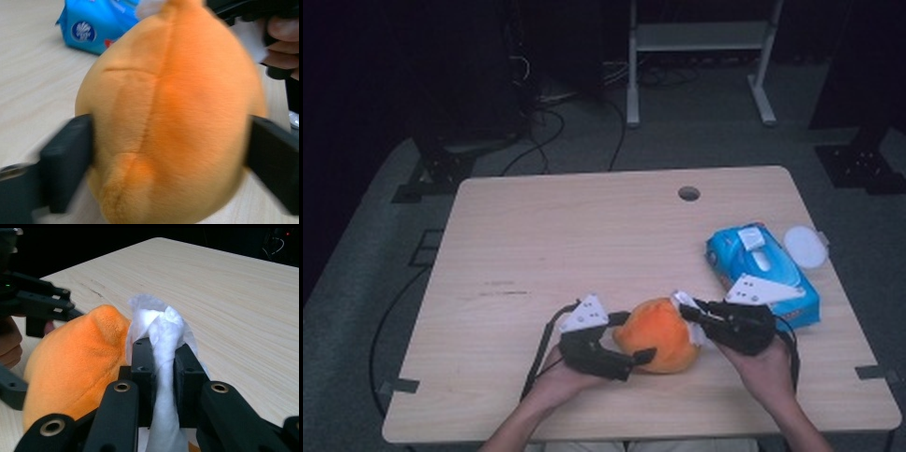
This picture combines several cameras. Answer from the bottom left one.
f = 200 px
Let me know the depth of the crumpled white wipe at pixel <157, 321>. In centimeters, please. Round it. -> 11 centimetres
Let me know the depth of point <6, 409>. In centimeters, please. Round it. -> 22 centimetres
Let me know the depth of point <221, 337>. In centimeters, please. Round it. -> 28 centimetres
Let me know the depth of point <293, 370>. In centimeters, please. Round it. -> 23 centimetres
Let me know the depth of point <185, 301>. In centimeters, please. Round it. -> 36 centimetres
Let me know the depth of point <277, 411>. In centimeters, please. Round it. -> 20 centimetres
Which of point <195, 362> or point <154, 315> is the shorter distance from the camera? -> point <195, 362>
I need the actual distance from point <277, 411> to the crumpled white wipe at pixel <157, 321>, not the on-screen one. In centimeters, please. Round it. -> 17 centimetres
